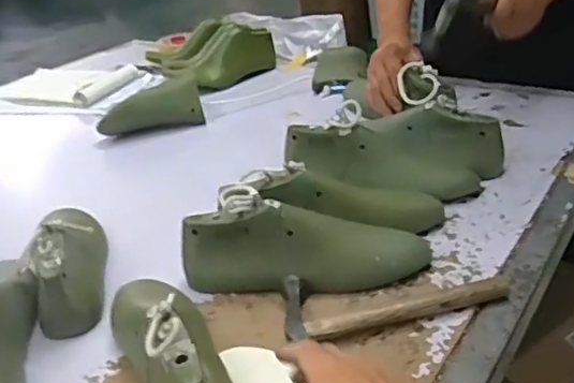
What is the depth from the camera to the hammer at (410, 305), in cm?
65.4
